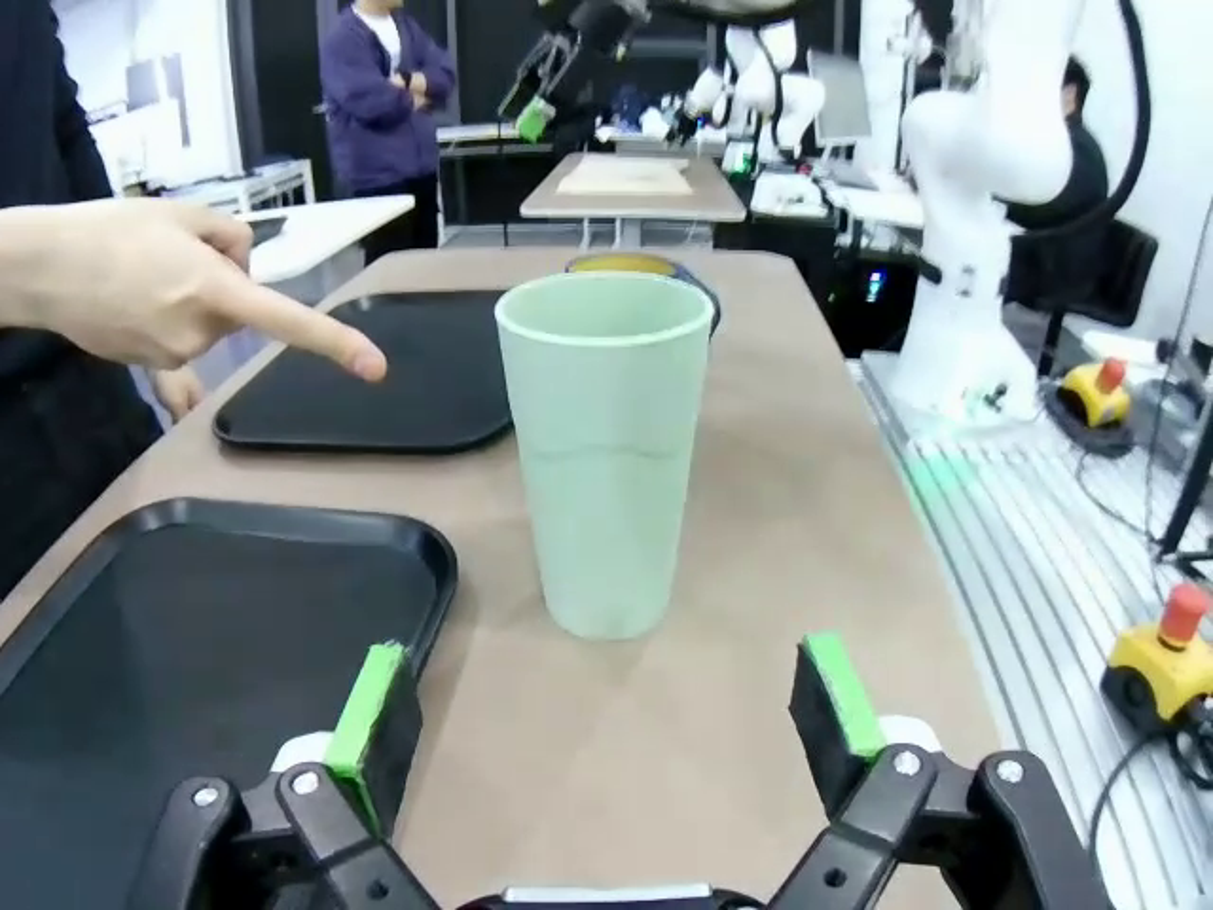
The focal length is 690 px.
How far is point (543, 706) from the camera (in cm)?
29.8
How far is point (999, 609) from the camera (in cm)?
53.2
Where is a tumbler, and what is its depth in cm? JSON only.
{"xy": [601, 455], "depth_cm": 26.5}
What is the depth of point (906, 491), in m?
0.435
